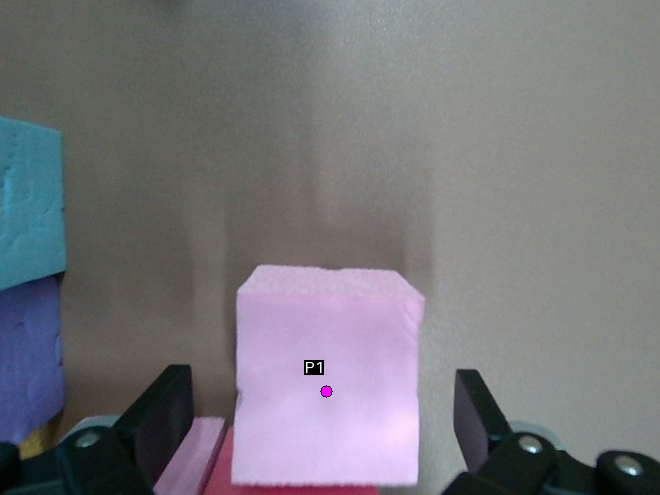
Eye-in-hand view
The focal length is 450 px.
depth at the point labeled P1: 5.3 inches.
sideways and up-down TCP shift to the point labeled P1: Right by 0.1 inches, up by 0.5 inches.
